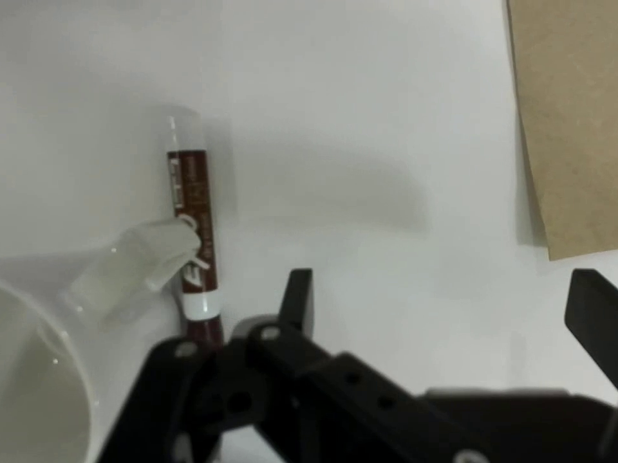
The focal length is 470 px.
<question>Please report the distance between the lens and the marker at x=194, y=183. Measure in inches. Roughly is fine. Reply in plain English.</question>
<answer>I'd estimate 9 inches.</answer>
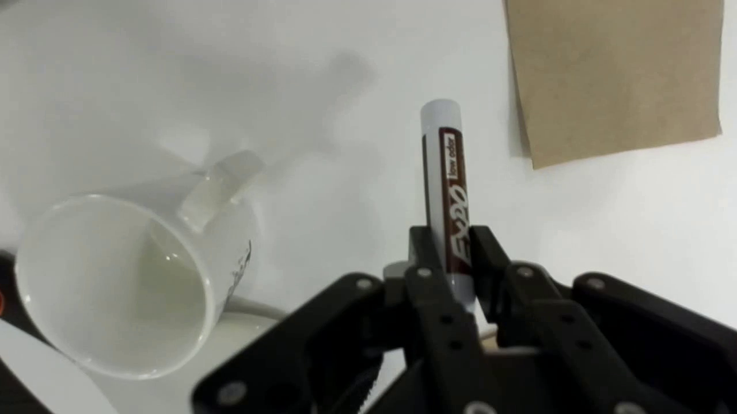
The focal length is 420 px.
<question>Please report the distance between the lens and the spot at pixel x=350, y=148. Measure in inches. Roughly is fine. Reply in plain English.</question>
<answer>I'd estimate 10 inches.</answer>
